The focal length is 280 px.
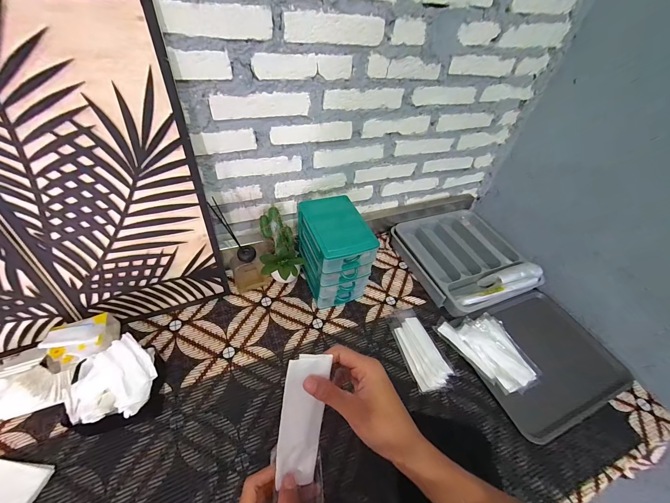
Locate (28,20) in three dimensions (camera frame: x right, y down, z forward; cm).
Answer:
(-38.0, -28.7, 35.3)

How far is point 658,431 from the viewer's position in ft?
2.033

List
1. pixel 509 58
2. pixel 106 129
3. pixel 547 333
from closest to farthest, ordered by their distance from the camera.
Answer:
pixel 106 129 → pixel 509 58 → pixel 547 333

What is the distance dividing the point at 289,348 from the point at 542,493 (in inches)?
21.47

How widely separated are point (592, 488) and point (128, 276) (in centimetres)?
100.6

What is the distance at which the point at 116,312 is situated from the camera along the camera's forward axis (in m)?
0.649

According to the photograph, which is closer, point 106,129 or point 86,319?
point 106,129

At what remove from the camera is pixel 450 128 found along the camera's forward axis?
78.2cm

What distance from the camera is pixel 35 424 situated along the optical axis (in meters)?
0.519

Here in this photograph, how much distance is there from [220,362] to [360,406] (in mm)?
453

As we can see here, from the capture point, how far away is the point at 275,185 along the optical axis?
0.688 m

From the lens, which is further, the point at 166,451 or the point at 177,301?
the point at 177,301

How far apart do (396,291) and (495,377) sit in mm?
302

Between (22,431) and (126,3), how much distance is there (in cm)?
72.0

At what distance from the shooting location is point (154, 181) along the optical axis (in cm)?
52.2

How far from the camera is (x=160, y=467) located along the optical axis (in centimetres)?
48.8

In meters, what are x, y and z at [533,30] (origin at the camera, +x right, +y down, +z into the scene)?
(0.466, -0.518, 0.666)

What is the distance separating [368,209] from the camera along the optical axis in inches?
34.84

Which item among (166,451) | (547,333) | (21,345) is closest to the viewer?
(166,451)

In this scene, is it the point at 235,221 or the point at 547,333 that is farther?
the point at 547,333

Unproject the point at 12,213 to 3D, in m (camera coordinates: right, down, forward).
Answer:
(-0.525, -0.061, 0.462)

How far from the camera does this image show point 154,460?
0.495 metres

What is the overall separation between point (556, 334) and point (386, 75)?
2.721 feet
